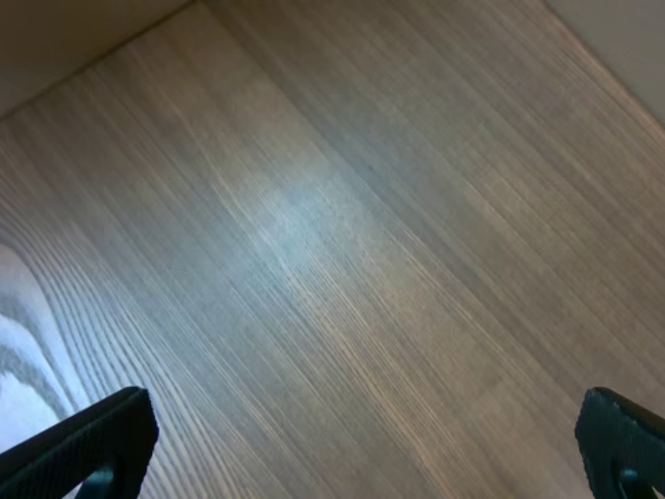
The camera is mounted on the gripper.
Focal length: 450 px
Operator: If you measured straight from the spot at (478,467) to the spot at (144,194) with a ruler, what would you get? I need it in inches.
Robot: Roughly 14.9 inches in a straight line.
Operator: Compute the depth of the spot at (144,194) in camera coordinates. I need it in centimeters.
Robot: Looks like 43.0 centimeters.
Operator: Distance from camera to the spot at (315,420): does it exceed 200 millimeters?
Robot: yes
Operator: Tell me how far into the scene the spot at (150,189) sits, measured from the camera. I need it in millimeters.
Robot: 431 millimeters.
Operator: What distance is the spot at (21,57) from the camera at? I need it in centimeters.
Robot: Roughly 41.6 centimeters.
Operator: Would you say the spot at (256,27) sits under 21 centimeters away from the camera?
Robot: no
